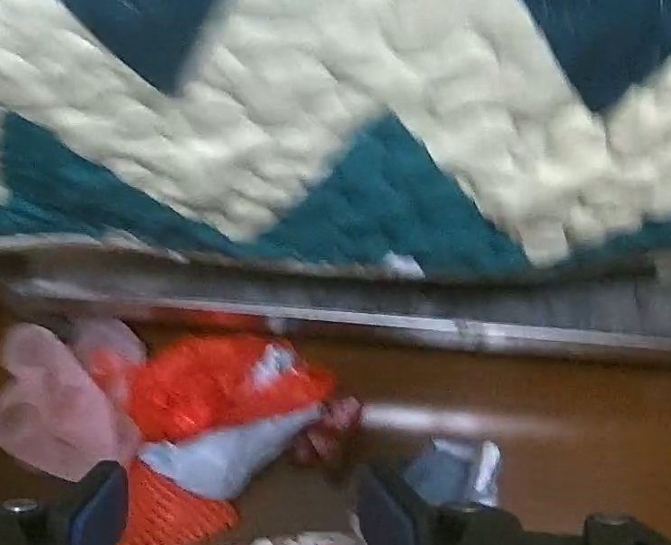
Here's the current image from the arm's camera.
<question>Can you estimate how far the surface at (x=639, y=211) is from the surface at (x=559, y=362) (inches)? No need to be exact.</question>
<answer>My estimate is 11 inches.</answer>
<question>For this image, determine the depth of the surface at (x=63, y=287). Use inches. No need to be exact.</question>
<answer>18 inches from the camera.</answer>
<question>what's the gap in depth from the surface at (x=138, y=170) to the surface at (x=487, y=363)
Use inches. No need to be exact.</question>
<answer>About 10 inches further away.</answer>
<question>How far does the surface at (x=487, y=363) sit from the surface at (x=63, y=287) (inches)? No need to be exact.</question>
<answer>I get 13 inches.</answer>
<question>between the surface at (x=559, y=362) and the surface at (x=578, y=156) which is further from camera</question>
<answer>The surface at (x=559, y=362) is farther.</answer>
